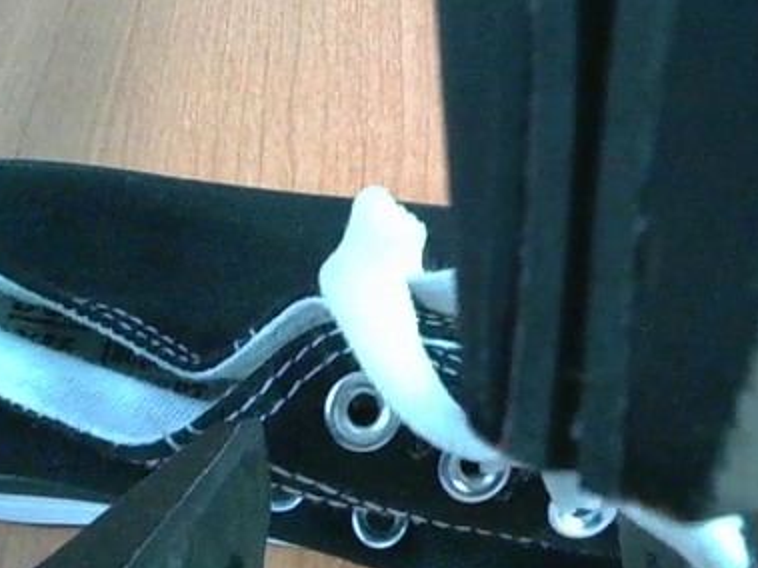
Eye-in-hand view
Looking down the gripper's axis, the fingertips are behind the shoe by 2.9 centimeters.
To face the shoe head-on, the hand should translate 6.5 centimeters to the left and 0.1 centimeters up.
